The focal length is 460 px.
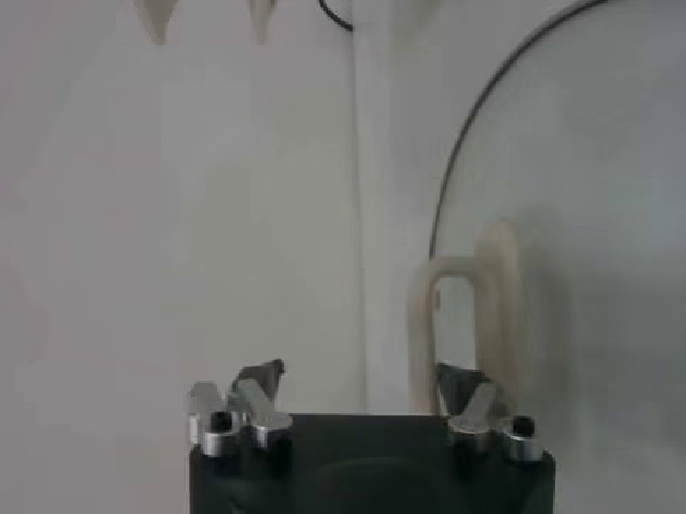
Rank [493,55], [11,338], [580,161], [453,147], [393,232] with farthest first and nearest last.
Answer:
[11,338] → [393,232] → [453,147] → [493,55] → [580,161]

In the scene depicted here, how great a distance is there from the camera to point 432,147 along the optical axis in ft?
1.082

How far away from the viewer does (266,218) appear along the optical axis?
20.95 inches

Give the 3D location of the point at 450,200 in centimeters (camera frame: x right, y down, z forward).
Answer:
(7.1, -3.8, 30.8)

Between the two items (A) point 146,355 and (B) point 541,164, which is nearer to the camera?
(B) point 541,164

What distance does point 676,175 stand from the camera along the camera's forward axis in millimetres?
164

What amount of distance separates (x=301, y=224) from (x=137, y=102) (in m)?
0.228

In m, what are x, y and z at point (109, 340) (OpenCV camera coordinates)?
(-0.257, 0.091, 0.501)

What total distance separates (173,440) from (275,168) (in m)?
0.328

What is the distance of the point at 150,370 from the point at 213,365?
0.224 feet

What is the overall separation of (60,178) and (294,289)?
0.283 meters

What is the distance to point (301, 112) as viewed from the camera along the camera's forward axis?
1.784ft

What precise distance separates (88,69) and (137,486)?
46.6 centimetres

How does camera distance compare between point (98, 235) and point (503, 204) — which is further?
point (98, 235)

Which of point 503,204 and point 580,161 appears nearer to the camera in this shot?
point 580,161

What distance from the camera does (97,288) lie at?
1.643 feet

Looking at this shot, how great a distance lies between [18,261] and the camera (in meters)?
0.489

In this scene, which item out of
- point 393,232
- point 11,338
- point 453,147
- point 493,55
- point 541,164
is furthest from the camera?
point 11,338

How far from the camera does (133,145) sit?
51.4 cm

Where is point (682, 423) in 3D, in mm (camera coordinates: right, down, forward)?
(123, 60, 165)

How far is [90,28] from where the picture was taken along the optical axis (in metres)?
0.514

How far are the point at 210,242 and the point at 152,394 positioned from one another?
18.0cm

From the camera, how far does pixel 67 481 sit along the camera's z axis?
0.489 meters
